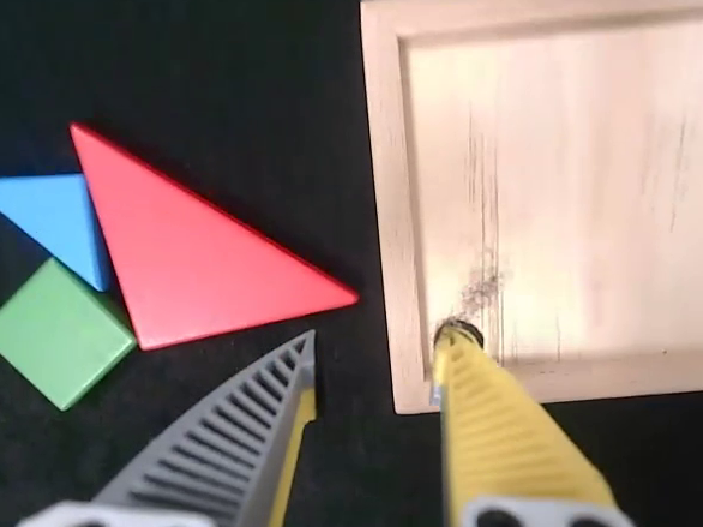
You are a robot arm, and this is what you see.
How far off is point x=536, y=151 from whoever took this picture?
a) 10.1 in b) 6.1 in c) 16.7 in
b) 6.1 in

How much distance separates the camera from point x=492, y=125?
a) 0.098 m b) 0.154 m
b) 0.154 m

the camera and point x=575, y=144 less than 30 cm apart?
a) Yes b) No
a) Yes

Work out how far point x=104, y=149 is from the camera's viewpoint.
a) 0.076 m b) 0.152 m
b) 0.152 m

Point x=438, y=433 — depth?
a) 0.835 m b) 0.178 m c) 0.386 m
b) 0.178 m

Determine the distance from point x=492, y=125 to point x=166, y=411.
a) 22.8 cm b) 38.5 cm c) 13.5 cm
c) 13.5 cm

